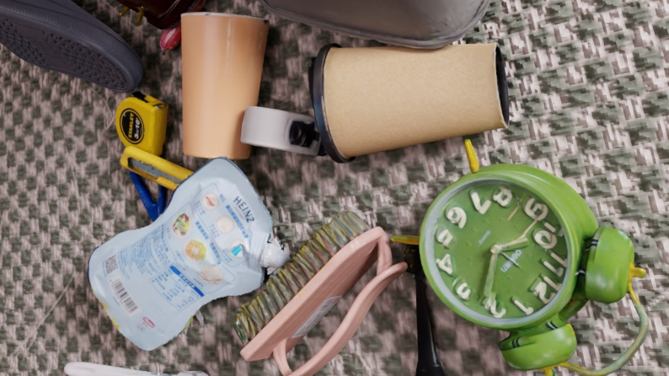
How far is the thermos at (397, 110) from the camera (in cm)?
57.2
